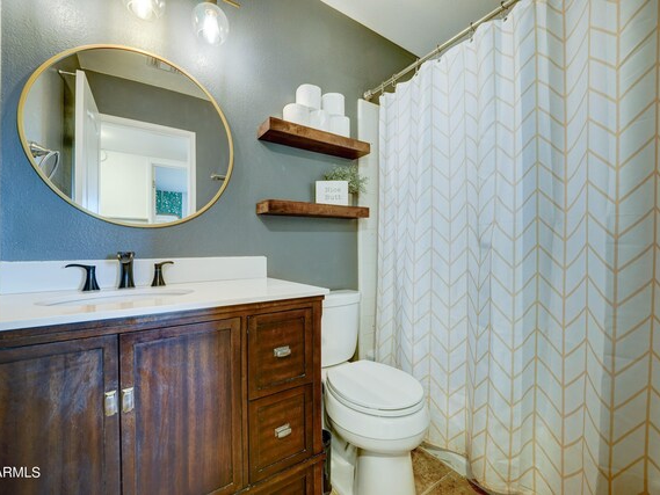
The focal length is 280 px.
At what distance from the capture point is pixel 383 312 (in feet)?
5.89

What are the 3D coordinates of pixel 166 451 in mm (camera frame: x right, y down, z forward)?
(-460, 573, 790)

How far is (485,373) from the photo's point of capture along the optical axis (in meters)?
1.26

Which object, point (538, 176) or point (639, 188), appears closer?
point (639, 188)

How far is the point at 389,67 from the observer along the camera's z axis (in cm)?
208

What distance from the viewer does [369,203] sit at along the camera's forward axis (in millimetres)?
1902

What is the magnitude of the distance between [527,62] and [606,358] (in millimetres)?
1135

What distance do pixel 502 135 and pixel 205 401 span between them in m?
1.50

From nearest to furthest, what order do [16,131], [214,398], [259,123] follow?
[214,398]
[16,131]
[259,123]

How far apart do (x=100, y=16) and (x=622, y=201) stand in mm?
2050

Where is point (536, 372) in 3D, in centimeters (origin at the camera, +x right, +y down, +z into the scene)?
(83, 50, 114)

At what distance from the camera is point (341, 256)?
185 centimetres

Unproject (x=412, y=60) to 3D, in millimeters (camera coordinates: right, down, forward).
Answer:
(650, -1476, 2233)

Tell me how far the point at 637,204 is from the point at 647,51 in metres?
0.46

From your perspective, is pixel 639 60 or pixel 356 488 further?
pixel 356 488

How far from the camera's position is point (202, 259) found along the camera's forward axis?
1.33 m

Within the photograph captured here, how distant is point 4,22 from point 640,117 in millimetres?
2151

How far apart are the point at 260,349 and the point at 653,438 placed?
1.24 m

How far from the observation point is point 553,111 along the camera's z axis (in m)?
1.10

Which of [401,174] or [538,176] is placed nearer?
[538,176]

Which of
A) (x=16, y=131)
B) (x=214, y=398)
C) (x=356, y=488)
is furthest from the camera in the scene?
(x=356, y=488)

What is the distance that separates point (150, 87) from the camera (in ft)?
4.07

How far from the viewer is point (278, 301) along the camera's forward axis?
3.23 feet
